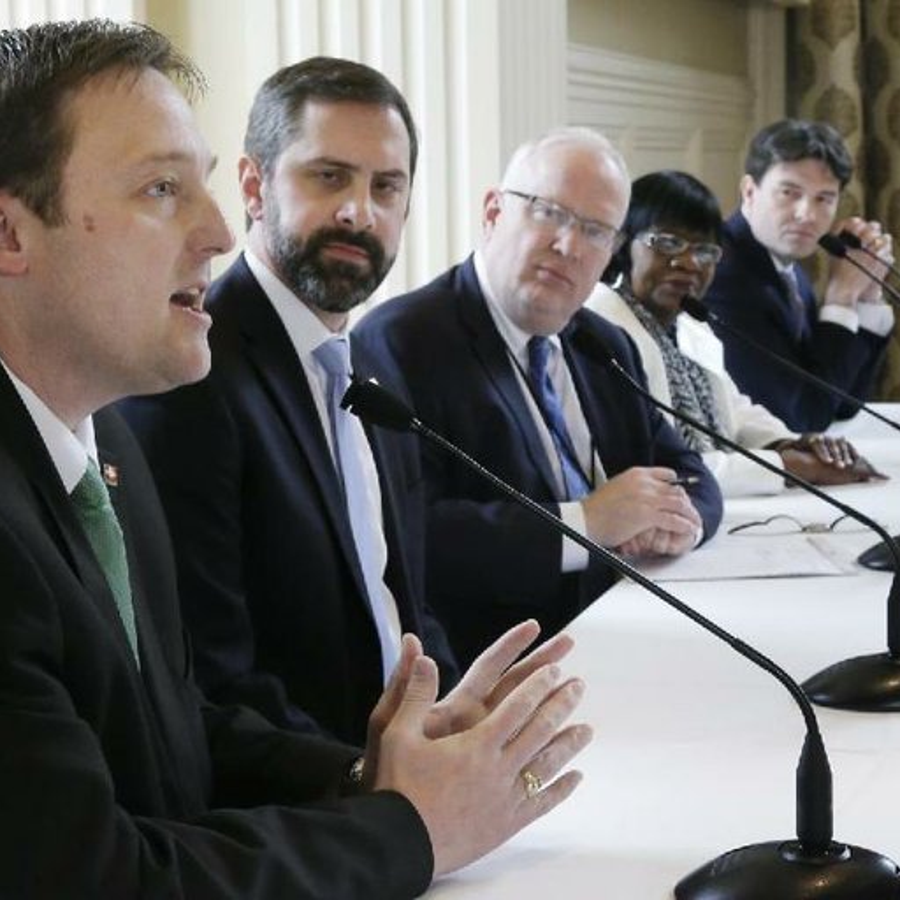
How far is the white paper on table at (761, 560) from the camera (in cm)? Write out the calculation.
Edges: (643, 570), (845, 562)
Physical size ≈ 26.5 cm
Apparent size = √((845 − 643)² + (570 − 562)²) = 202 px
Focal length ≈ 1710 px
Distance from the camera = focal length × physical size ÷ apparent size = 1710 × 26.5 ÷ 202 = 224.3 cm
